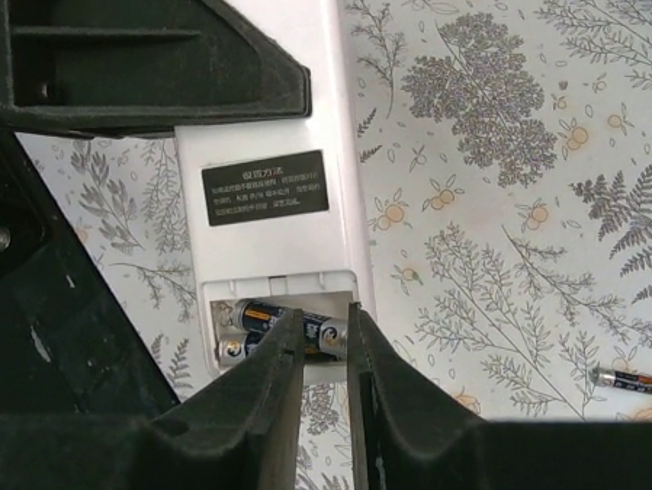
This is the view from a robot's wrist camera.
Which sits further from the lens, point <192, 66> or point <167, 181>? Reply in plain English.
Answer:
When point <167, 181> and point <192, 66> are compared by camera distance, the farther is point <167, 181>.
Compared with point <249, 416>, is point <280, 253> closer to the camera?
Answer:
No.
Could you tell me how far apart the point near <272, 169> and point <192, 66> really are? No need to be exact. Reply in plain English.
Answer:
The point near <272, 169> and point <192, 66> sit about 4cm from each other.
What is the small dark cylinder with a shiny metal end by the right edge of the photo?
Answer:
It looks like a battery, partly cut off by the edge of the photo.
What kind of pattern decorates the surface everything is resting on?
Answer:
It has a botanical print of leafy sprigs, ferns and small orange fruits or blossoms on a pale background.
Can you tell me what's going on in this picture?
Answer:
Dark gripper fingers are reaching toward batteries in the open compartment of a white plastic device, which lies on a plant-patterned surface with another battery off to the right.
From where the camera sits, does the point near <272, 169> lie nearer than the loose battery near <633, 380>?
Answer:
Yes.
